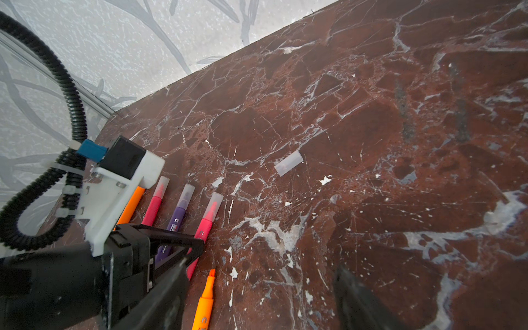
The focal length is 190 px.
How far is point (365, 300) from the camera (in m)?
0.069
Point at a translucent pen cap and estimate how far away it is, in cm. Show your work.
Location: (187, 191)
Edge pixels: (181, 207), (190, 185)
Apparent span = sqrt((190 - 181)^2 + (207 - 185)^2) = 24 px
Actual span ≈ 3.5 cm
Distance = focal length * actual span / apparent span = 190 * 3.5 / 24 = 27.7 cm
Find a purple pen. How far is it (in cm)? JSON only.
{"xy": [180, 214], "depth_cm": 27.3}
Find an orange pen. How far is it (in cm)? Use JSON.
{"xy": [206, 310], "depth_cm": 19.1}
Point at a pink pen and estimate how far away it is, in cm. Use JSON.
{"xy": [202, 233], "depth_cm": 23.7}
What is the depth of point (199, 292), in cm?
21.3
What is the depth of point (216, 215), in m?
0.255
